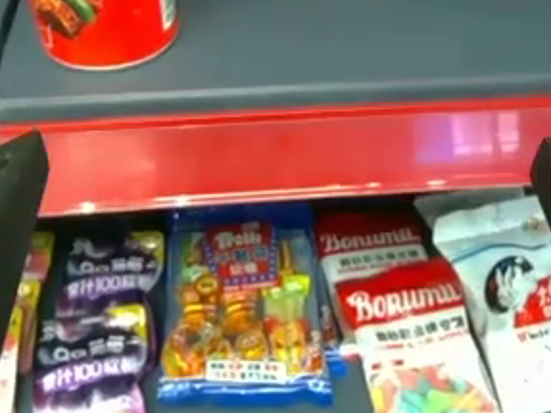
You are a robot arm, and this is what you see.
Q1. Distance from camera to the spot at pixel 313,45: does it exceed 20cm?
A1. Yep.

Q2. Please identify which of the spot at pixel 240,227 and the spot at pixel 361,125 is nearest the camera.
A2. The spot at pixel 361,125.

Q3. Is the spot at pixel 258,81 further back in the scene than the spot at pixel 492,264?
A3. Nope.

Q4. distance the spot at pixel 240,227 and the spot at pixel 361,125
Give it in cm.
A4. 43.5cm.

